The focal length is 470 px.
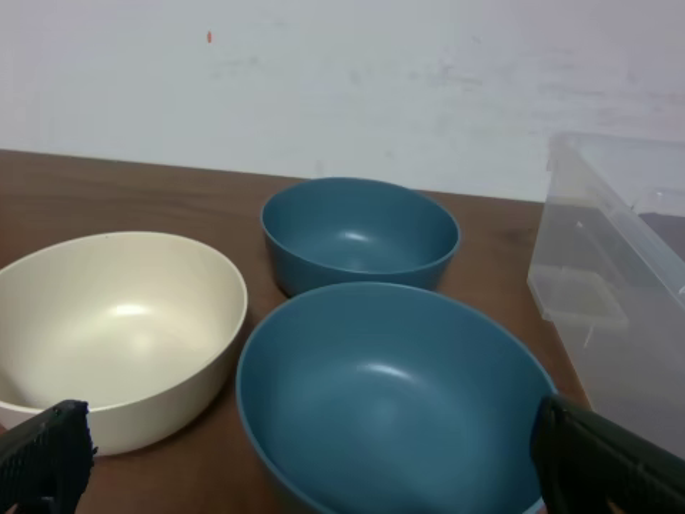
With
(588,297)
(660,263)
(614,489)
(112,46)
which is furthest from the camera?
(112,46)

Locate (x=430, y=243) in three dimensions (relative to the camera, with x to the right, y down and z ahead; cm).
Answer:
(7.8, -1.2, 42.9)

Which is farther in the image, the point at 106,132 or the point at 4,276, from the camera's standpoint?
the point at 106,132

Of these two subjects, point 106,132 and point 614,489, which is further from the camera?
point 106,132

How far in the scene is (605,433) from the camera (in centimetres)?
7.9

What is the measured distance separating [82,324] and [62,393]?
0.059 metres

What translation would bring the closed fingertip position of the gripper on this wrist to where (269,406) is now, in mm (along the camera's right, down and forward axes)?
(-35, 55, 180)

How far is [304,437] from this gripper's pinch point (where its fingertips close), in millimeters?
203

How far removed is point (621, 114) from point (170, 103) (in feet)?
1.751

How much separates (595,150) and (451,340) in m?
0.227

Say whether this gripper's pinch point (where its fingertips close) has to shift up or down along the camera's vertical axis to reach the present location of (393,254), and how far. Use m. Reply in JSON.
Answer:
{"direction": "up", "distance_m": 0.036}

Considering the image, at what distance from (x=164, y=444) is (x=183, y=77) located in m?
0.436

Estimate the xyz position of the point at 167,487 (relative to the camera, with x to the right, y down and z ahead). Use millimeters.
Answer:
(-96, 127, 246)

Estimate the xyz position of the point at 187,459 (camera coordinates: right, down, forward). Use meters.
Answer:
(-0.090, 0.117, 0.261)

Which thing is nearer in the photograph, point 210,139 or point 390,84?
point 390,84

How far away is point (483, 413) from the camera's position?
292mm

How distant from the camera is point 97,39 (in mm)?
521

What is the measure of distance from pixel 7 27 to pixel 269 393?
0.558m

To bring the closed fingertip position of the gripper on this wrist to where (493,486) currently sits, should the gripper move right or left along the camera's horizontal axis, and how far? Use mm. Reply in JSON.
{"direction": "right", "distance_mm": 91}

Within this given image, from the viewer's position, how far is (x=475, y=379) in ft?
0.982

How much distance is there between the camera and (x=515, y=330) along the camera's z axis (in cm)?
39.4

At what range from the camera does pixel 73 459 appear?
85 millimetres

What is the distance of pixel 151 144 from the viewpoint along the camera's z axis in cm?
59.0

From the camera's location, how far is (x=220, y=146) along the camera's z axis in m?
0.588

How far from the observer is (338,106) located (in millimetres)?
556

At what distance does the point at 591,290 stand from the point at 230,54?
1.446 ft

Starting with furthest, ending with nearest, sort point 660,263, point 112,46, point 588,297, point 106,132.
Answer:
point 106,132, point 112,46, point 588,297, point 660,263
